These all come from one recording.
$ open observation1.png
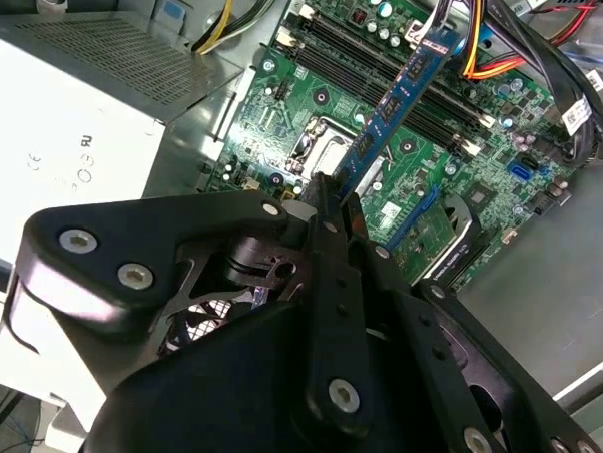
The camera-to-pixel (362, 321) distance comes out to 9 cm.
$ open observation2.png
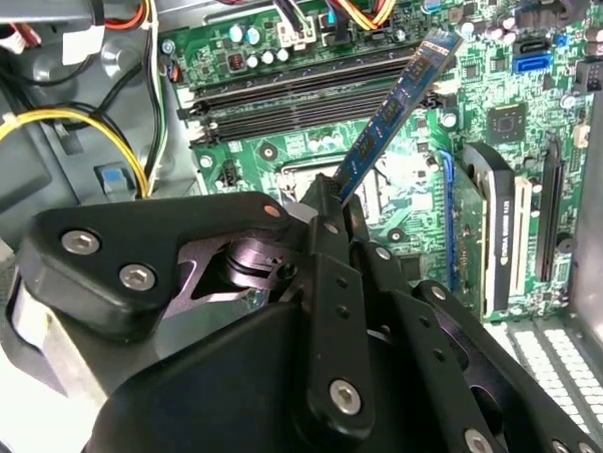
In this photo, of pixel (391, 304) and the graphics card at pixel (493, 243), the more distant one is the graphics card at pixel (493, 243).
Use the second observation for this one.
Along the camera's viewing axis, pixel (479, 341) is 11 cm out.
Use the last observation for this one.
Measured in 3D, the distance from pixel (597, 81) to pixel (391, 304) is 20 cm.
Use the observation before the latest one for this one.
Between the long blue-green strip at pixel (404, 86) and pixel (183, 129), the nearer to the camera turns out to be the long blue-green strip at pixel (404, 86).
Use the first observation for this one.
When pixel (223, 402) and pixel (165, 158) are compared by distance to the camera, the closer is pixel (223, 402).
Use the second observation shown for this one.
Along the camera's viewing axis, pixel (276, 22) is 22 cm out.
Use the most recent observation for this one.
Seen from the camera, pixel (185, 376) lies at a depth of 6 cm.
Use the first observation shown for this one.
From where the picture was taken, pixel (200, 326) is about 26 cm away.
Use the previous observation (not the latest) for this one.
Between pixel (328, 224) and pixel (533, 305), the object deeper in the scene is pixel (533, 305).
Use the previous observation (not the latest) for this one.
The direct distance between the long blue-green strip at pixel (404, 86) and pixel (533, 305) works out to 21 cm.
